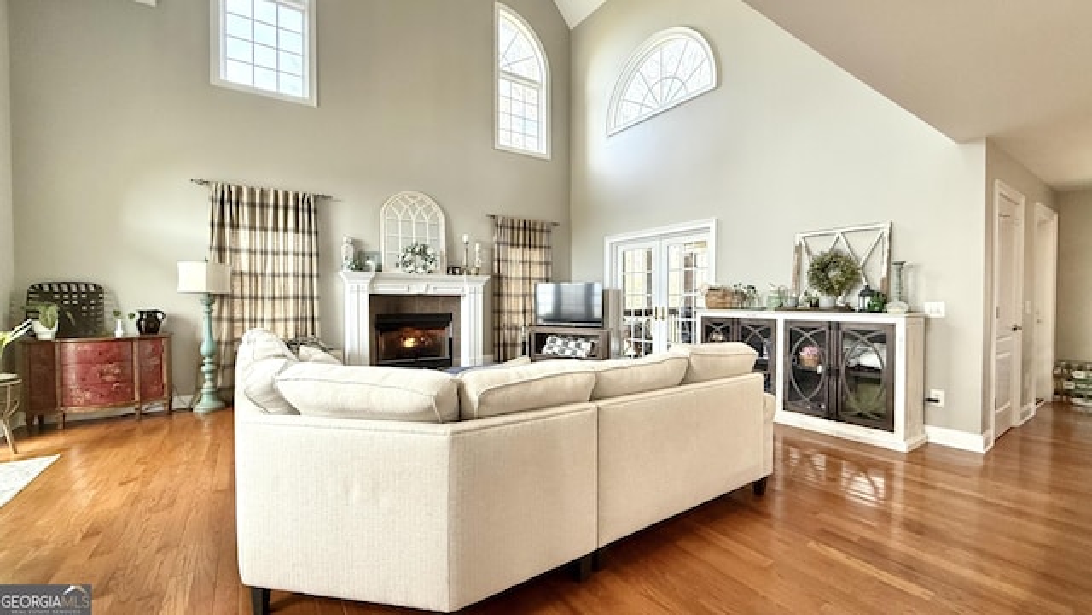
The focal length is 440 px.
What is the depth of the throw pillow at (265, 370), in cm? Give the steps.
Edges: (266, 330), (267, 413)
Actual size ≈ 30.4 cm
Size in pixels = √((267 − 266)² + (413 − 330)²) = 83 px
Depth = focal length × actual size ÷ size in pixels = 440 × 30.4 ÷ 83 = 161.2 cm
